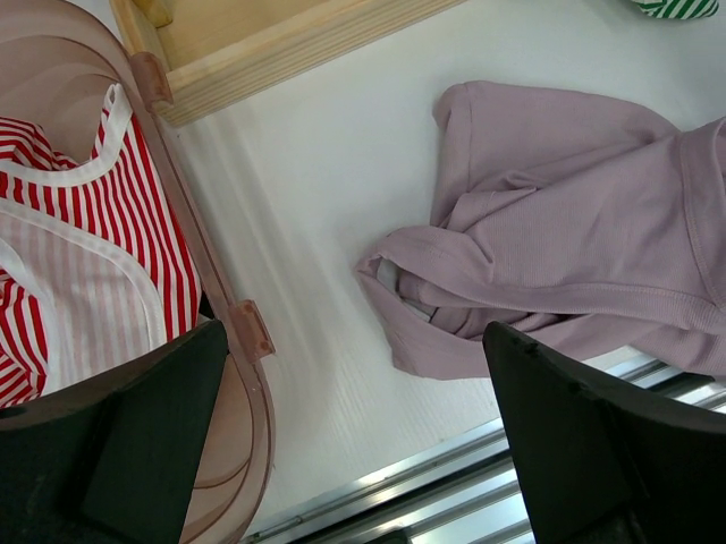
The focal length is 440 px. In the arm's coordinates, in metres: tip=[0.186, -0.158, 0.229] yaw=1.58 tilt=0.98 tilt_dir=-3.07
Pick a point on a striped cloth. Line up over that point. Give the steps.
Striped cloth: at (109, 197)
Where the gripper would land: (385, 328)
Gap right in the image ≈ -0.203 m
Gap up in the image ≈ 0.094 m
Image right, in the arm's axes = (cos(yaw), sin(yaw)) = (cos(1.58), sin(1.58)) = (-0.009, 1.000)
Image up, in the arm's axes = (-sin(yaw), cos(yaw)) = (-1.000, -0.009)
Move = gap right × image right + gap up × image up = -0.203 × (-0.009, 1.000) + 0.094 × (-1.000, -0.009) = (-0.092, -0.204) m
Target = tip + move = (0.186, -0.158) + (-0.092, -0.204) = (0.094, -0.362) m
Distance to move = √((-0.092)² + (-0.204)²) = 0.224 m
Lined up before moving (within 0.02 m)? 0.224 ≥ 0.02, so no
